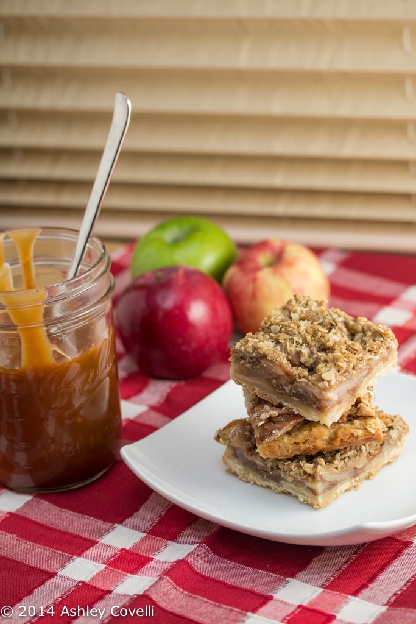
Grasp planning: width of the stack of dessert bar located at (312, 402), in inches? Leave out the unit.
3.7
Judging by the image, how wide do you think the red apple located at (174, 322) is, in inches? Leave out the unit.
3.0
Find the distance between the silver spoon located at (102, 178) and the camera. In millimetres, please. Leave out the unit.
629
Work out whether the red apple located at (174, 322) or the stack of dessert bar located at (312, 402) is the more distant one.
red apple
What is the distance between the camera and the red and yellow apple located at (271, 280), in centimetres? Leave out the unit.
79.9
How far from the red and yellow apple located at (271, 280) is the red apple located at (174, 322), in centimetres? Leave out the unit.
8.8
